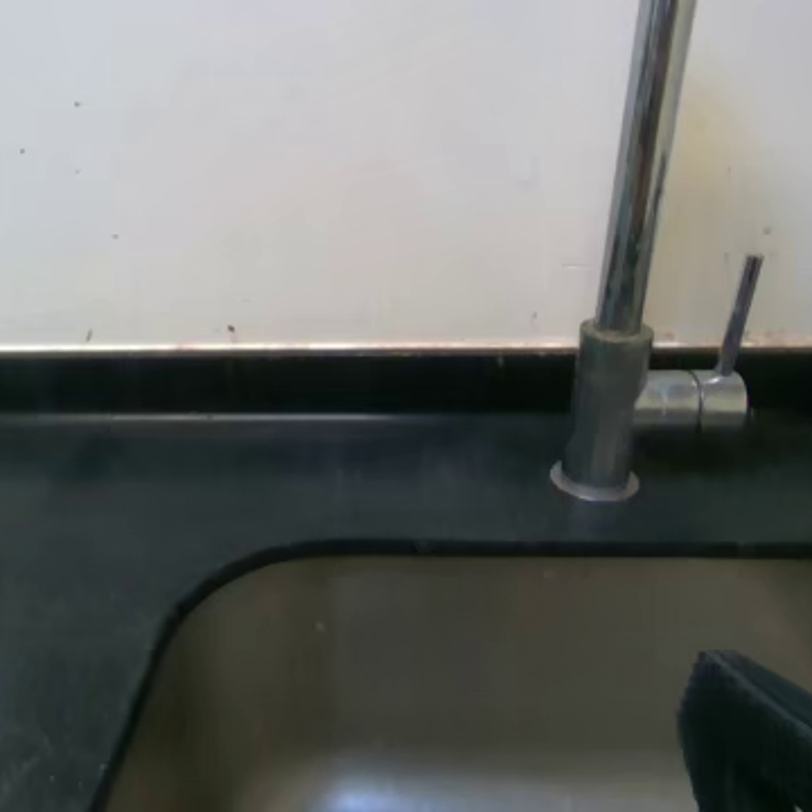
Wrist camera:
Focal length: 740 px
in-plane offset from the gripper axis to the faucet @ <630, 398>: right 6 inches, down 4 inches
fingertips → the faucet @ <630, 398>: 14 inches
